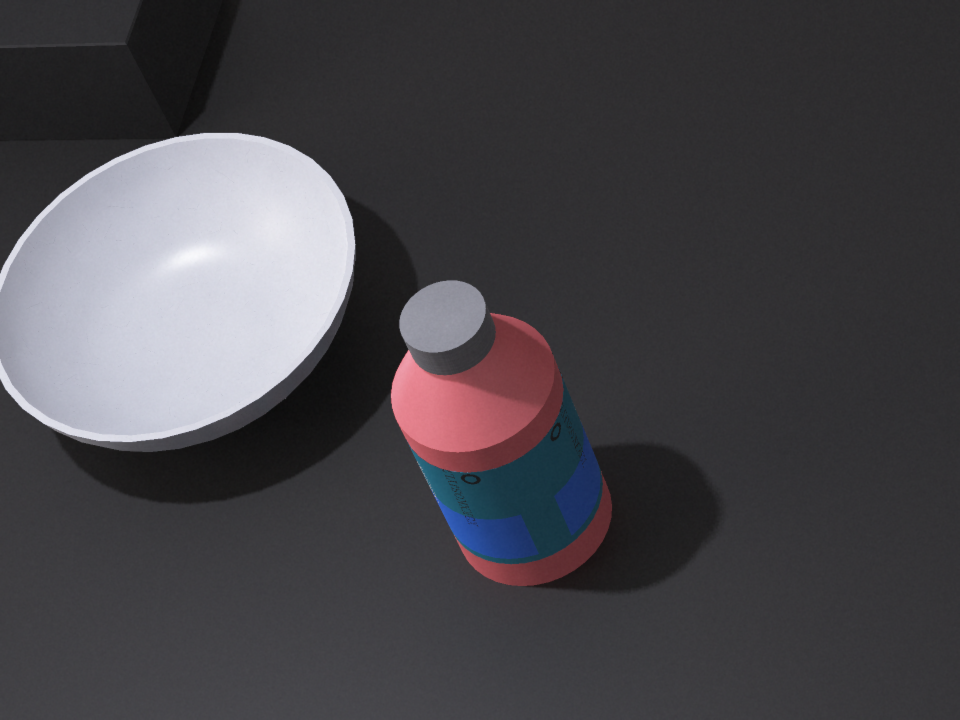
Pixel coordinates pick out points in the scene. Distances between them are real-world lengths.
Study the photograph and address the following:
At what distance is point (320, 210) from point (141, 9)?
12.6cm

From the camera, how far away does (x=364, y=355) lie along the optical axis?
113.4 centimetres

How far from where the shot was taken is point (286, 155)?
115.1 centimetres

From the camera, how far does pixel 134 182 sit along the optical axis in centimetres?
117.7

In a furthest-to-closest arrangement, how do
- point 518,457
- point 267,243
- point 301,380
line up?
1. point 267,243
2. point 301,380
3. point 518,457

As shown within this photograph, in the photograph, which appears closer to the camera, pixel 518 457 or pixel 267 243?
pixel 518 457

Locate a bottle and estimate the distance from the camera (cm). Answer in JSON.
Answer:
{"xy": [498, 438], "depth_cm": 98.1}

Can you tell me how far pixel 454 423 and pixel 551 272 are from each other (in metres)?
0.167

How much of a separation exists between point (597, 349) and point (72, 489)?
0.212 metres

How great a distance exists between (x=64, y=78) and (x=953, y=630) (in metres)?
0.453

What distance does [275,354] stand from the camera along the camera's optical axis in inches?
44.92

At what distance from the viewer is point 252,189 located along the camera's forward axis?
3.840ft

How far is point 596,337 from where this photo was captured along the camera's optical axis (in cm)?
110.9

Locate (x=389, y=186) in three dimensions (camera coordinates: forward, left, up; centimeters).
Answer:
(118.4, 3.7, 7.1)

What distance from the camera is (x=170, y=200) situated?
46.48 inches

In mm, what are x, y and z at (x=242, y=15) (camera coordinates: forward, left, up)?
(1267, 103, 150)

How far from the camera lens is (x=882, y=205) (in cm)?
111.0

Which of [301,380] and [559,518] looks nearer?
[559,518]
